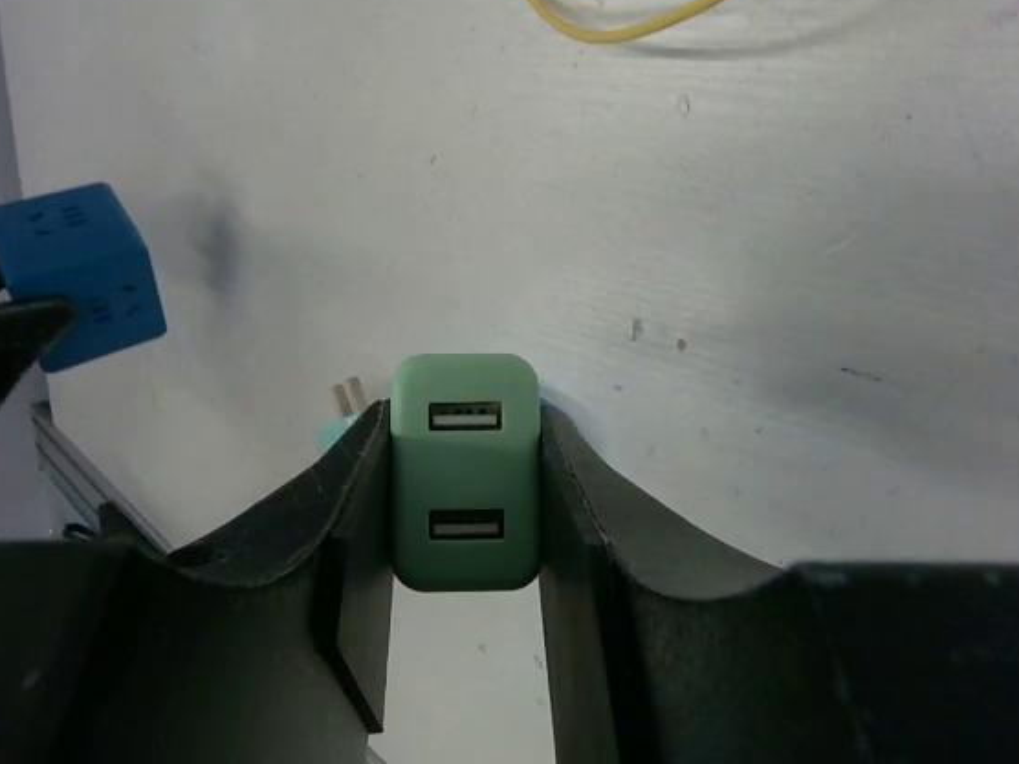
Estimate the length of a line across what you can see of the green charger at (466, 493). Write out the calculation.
True size ≈ 3.9 cm
Edges: (466, 354), (466, 590)
Apparent size = 590 − 354 = 236 px
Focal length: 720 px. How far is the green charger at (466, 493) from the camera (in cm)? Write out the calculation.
Distance = focal length × true size / apparent size = 720 × 3.9 / 236 = 11.9 cm
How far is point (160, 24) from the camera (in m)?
0.397
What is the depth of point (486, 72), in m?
0.241
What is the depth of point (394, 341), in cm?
30.1
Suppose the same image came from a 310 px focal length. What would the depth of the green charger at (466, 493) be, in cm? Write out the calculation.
Distance = focal length × true size / apparent size = 310 × 3.9 / 236 = 5.1 cm
